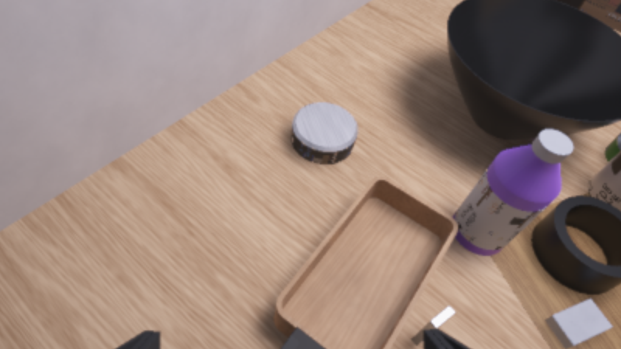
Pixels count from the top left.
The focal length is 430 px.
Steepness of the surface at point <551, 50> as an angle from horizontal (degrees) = 57
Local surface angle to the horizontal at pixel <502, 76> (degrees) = 52
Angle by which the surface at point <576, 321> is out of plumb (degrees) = 90
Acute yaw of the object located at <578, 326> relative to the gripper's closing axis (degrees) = 21
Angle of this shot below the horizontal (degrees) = 53
